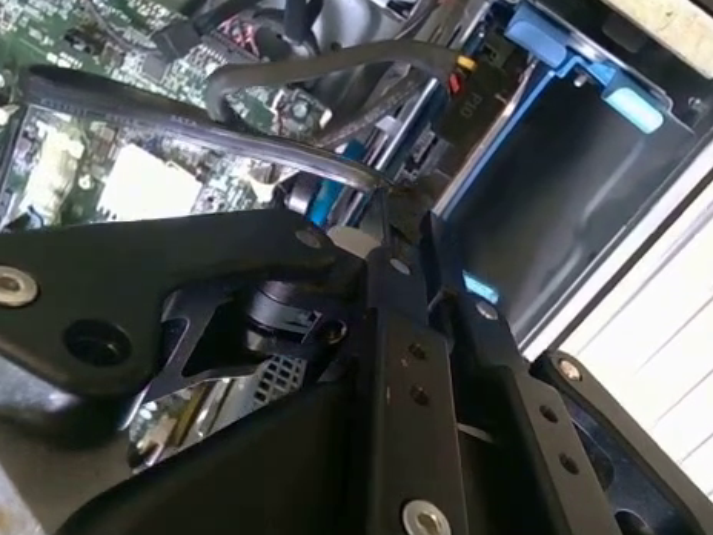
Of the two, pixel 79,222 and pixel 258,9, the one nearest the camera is pixel 258,9.
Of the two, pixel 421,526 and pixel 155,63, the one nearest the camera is pixel 421,526.
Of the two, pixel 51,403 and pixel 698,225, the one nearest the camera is pixel 51,403.
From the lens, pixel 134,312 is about 76 millimeters away.
